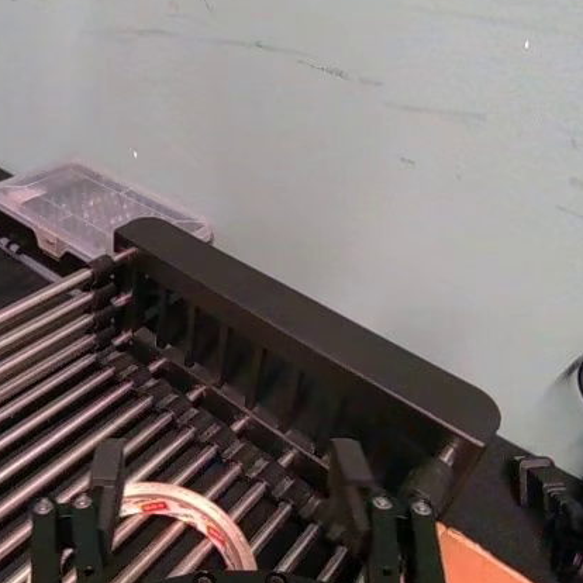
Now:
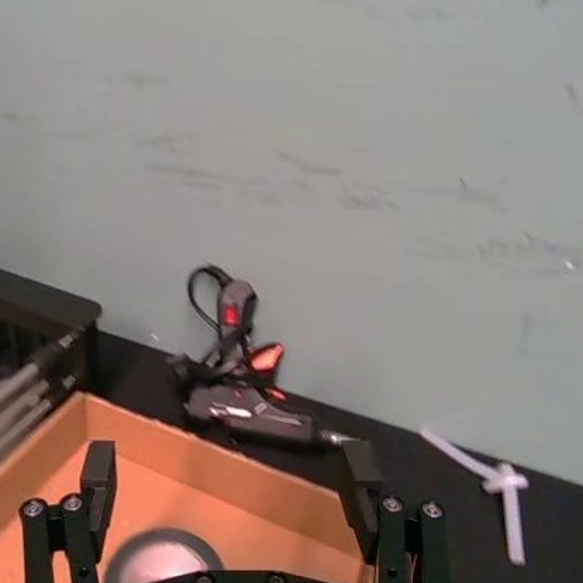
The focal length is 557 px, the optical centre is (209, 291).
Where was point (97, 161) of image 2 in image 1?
[477, 160]
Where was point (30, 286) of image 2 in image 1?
[364, 339]
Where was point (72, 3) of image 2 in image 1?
out of view
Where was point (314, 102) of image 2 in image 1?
out of view
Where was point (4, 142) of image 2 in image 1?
[320, 111]
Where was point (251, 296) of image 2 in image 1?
out of view
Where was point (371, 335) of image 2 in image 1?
out of view
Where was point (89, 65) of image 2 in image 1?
[522, 10]
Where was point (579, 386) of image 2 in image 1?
out of view
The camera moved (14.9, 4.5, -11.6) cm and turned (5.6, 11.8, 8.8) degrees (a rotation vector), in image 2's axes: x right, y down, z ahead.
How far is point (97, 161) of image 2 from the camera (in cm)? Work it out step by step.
Match in image 1: (477, 160)
Lens distortion: small
Corrected for the turn = (477, 160) rotated by (-5.6, -11.8, -8.8) degrees = (327, 196)
Shift in x = 327 - 97 = 230 px
Pixels from centre = 327 - 209 = 118 px
Depth = (focal length * move right - pixels from centre * move ahead) / shift = (557 * 14.9 - 118 * (-11.6)) / 230 = (8299.3 - (-1368.8)) / 230 = 9668.1 / 230 = 42.0 cm
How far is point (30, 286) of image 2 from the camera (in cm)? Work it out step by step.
Match in image 1: (364, 339)
Lens distortion: small
Corrected for the turn = (364, 339) rotated by (-5.6, -11.8, -8.8) degrees = (256, 377)
Shift in x = 256 - 30 = 226 px
Pixels from centre = 256 - 209 = 47 px
Depth = (focal length * move right - pixels from centre * move ahead) / shift = (557 * 14.9 - 47 * (-11.6)) / 226 = (8299.3 - (-545.2)) / 226 = 8844.5 / 226 = 39.1 cm
